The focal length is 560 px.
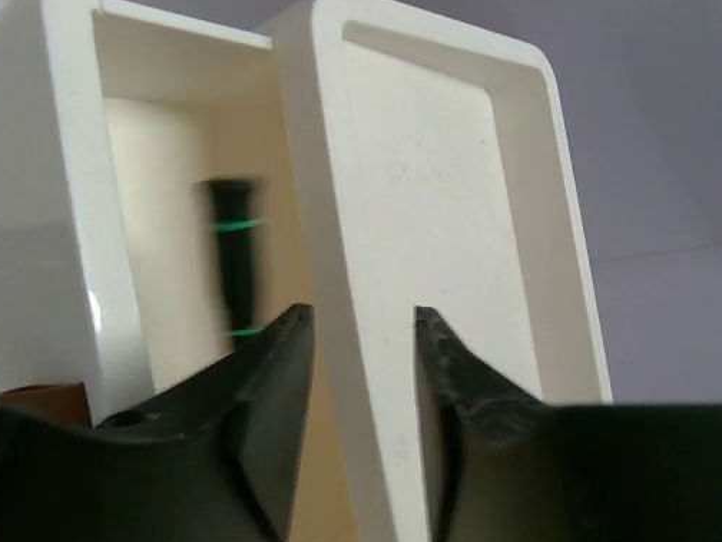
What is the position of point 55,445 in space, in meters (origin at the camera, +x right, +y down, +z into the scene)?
(-0.025, 0.014, 0.046)

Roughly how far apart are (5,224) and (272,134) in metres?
0.11

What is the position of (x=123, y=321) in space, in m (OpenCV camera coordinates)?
(-0.065, 0.014, 0.157)

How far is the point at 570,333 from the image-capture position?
13.47 inches

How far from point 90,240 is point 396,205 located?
12.9cm

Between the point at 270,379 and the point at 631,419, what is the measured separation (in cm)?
7.3

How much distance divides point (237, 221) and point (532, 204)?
189 millimetres

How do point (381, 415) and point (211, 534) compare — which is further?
point (381, 415)

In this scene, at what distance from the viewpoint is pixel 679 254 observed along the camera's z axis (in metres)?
0.68

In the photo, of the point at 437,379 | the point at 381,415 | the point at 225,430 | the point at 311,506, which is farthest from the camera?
the point at 311,506

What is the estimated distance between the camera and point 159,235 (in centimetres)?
24.1

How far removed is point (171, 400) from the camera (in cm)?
8.5

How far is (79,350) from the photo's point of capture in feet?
0.51

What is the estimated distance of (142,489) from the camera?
62 mm

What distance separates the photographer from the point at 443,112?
29.0cm

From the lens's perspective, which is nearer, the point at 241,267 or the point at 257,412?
the point at 257,412

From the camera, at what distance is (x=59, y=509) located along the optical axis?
0.167ft

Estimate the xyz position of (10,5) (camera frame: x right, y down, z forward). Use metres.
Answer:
(-0.101, -0.077, 0.162)

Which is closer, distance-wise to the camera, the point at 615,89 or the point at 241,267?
the point at 241,267

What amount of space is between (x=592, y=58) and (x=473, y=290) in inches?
8.40

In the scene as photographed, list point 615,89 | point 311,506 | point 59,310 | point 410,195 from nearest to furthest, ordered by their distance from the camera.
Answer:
point 59,310
point 311,506
point 410,195
point 615,89

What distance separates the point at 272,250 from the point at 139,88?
0.276 feet

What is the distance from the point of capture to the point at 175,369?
242 millimetres
